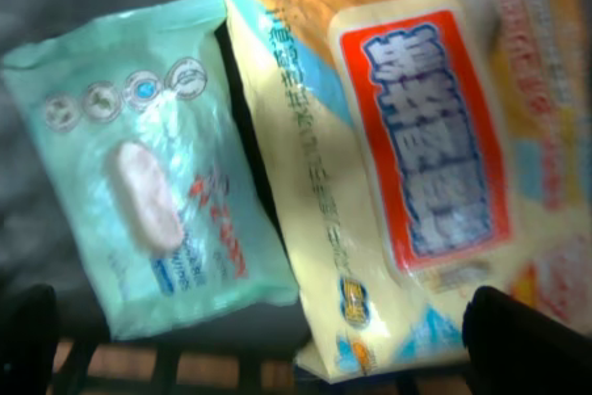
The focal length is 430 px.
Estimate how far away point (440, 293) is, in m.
0.15
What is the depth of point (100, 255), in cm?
15.5
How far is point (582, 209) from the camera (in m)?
0.15
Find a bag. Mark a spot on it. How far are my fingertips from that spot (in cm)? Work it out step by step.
Where the fingertips would meet: at (255, 310), depth ≈ 9.5 cm
Bag: at (117, 85), depth ≈ 14.3 cm
Ahead = object depth − fingertip depth = 14.3 − 9.5 = 4.8 cm
Right of the fingertips ≈ -4.7 cm
Down from the fingertips ≈ -5.8 cm
Straight-line distance = √(ahead² + right² + down²) = √(4.8² + (-4.7)² + (-5.8)²) = 8.9 cm
